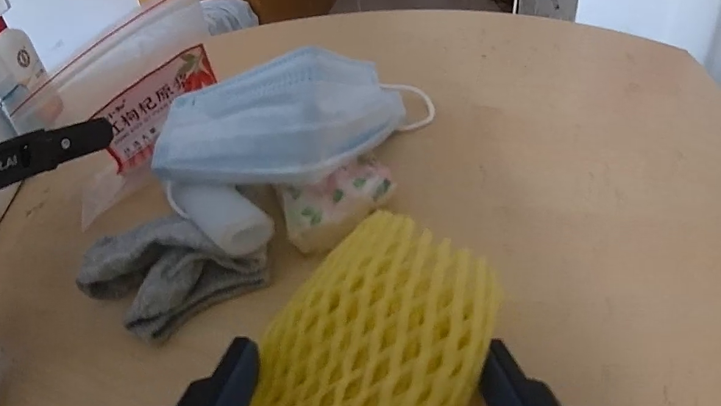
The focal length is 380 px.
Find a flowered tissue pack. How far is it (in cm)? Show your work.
Position in the image: (336, 203)
Opposite edges: (286, 225), (394, 187)
Apparent span = √((394 − 286)² + (225 − 187)²) = 114 px
Actual span ≈ 4.8 cm
Depth = focal length × actual span / apparent span = 380 × 4.8 / 114 = 16.0 cm
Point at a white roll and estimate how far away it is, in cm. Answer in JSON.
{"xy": [227, 215], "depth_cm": 13.8}
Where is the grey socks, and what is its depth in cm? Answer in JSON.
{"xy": [172, 276], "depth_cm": 13.4}
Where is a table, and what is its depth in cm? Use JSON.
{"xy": [610, 197], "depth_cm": 16.7}
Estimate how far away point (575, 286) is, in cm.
14.2
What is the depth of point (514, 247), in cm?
15.7
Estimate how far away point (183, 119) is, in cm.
15.3
